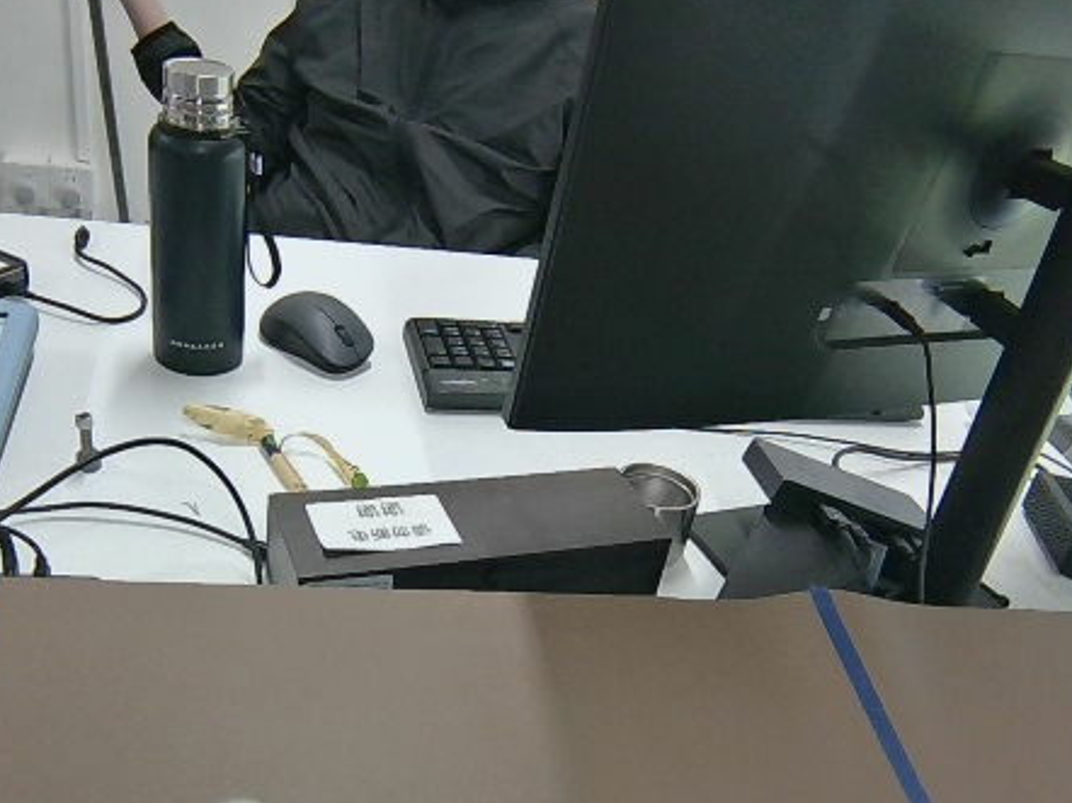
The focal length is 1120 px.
**Question:** On the horizontal interval spanning the centers of the black bottle @ <195, 141> and the monitor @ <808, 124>, which end, right or left, is the monitor at?
**Answer:** right

**Question:** Which of the image's two halves, left or right, should you print if you want the monitor in the print?
**Answer:** right

**Question:** If the camera rolled a half turn around its lens axis, which side of the image would the black bottle @ <195, 141> be on, right or left?
**Answer:** right

